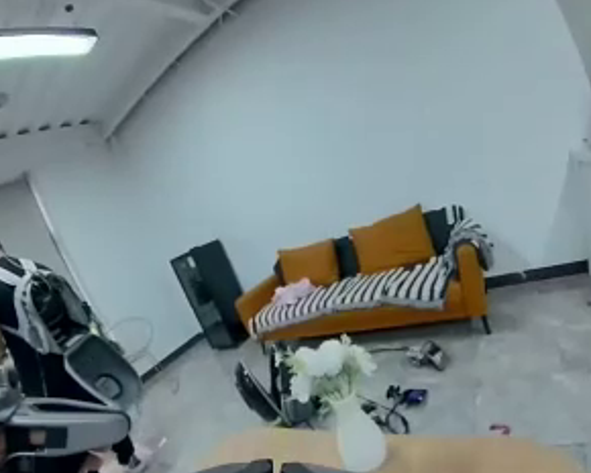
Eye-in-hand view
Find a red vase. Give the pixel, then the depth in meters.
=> I can't see the red vase here.
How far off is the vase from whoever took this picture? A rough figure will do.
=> Roughly 0.5 m.
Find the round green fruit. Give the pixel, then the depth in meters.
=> I can't find the round green fruit in this picture.
